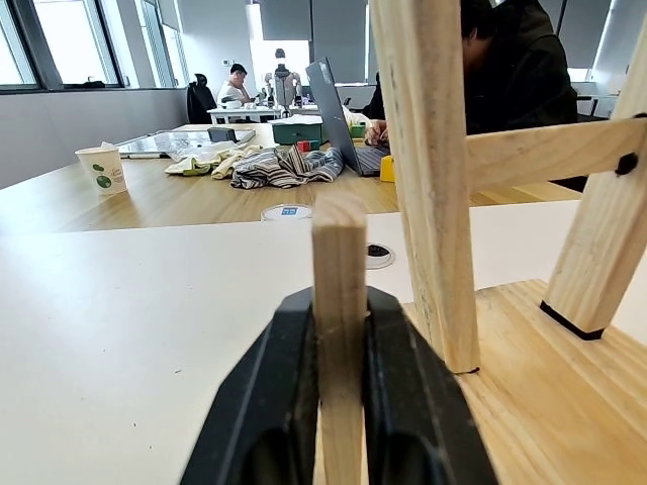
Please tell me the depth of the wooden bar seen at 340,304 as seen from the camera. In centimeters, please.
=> It's about 7.1 centimeters away.
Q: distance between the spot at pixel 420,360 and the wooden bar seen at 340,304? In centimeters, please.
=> 2.1 centimeters
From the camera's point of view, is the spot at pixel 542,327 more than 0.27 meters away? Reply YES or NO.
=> NO
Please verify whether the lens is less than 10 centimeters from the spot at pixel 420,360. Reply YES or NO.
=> YES
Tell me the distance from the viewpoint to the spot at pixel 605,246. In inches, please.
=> Somewhere near 5.2 inches.
